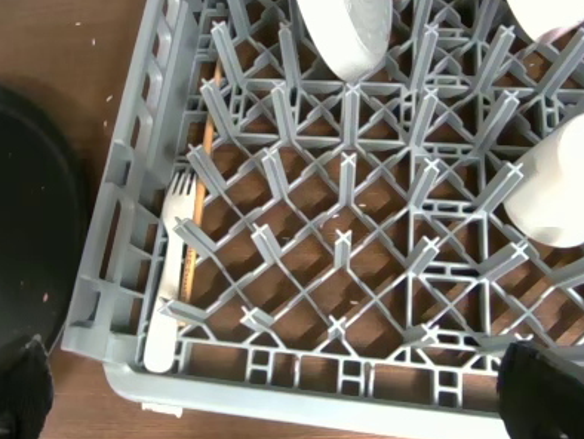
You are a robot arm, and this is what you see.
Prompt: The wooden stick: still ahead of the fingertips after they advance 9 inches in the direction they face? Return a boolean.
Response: true

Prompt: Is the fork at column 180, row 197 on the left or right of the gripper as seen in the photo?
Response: My answer: left.

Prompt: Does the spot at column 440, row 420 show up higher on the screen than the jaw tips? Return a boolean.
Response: False.

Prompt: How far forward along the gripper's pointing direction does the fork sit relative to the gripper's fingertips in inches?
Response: The fork is 11.2 inches ahead.

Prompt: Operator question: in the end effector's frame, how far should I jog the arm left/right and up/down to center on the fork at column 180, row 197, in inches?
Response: Move the gripper 3.2 inches left and 4.0 inches down.

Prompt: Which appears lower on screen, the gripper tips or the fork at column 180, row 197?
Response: In the shot, the gripper tips appear lower than the fork at column 180, row 197.

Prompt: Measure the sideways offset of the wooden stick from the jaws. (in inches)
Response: Looks like 2.3 inches left.

